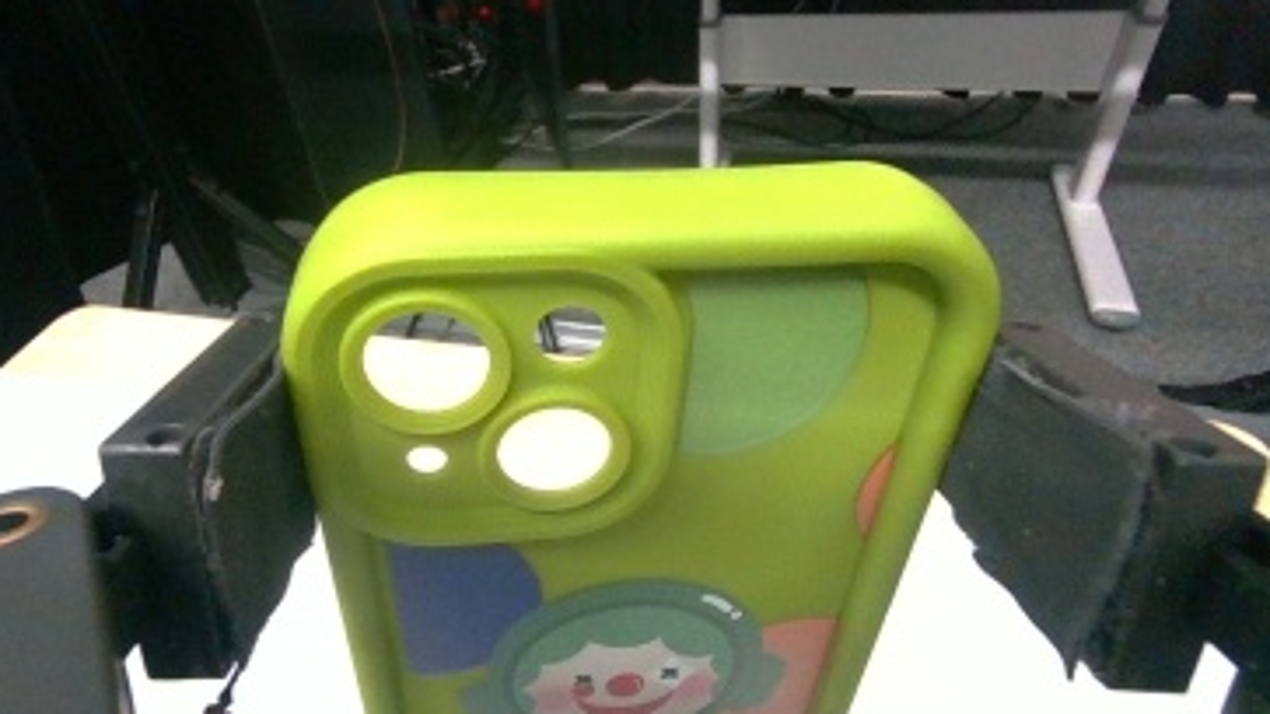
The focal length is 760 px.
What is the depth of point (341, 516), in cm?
8.3
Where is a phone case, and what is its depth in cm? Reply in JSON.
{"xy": [631, 365], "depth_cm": 7.6}
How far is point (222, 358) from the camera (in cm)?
7.8
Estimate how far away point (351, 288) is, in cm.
7.0
